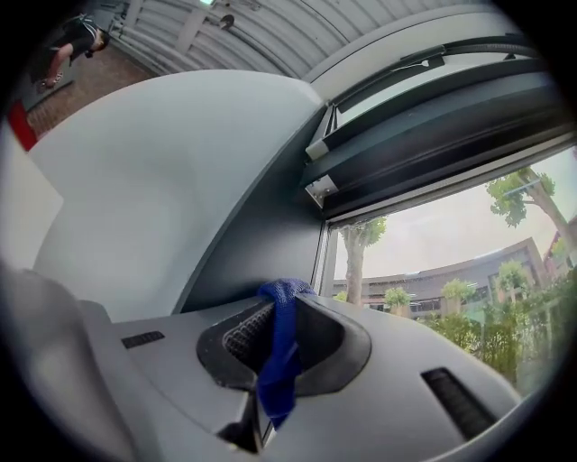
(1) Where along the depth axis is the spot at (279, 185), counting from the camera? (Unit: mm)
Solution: Approx. 159 mm
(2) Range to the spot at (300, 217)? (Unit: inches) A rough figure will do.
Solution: Approx. 7 in
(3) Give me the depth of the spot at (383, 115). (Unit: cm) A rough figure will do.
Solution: Approx. 13 cm
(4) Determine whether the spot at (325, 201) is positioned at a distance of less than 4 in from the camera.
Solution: No
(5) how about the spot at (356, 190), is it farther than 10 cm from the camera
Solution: Yes
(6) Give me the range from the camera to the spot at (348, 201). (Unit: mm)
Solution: Approx. 190 mm
